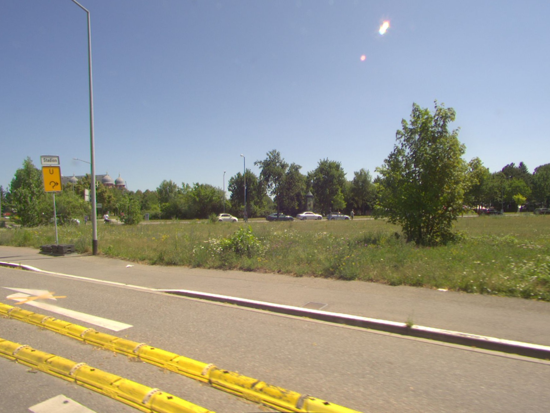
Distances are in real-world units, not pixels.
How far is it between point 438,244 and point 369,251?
13.2ft

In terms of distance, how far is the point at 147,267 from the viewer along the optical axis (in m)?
9.77

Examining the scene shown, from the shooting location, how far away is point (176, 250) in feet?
36.2

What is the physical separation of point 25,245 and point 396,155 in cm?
1643

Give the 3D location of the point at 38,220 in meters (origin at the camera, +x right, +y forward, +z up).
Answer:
(-21.01, 30.53, -1.20)

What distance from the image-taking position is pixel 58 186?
12.8 m

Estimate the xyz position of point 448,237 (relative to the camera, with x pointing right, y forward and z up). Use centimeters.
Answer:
(664, 1274, -113)

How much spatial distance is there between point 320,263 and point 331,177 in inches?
2776

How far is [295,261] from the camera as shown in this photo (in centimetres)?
848

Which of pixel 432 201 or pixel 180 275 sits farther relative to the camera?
pixel 432 201

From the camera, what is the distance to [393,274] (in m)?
6.78

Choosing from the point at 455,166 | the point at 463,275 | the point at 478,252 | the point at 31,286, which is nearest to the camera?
the point at 463,275

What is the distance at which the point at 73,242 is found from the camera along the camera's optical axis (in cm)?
1320

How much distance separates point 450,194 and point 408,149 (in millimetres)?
2317

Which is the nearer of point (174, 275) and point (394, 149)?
point (174, 275)

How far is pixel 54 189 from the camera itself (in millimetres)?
12747

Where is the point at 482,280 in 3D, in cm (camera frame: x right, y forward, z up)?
(379, 604, -129)

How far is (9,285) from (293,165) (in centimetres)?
4608

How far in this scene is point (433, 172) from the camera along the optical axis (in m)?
13.6

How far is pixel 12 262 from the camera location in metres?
10.8

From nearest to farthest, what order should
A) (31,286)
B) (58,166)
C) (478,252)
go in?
(31,286), (478,252), (58,166)

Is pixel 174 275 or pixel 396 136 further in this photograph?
pixel 396 136

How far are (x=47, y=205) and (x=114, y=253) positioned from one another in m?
25.1
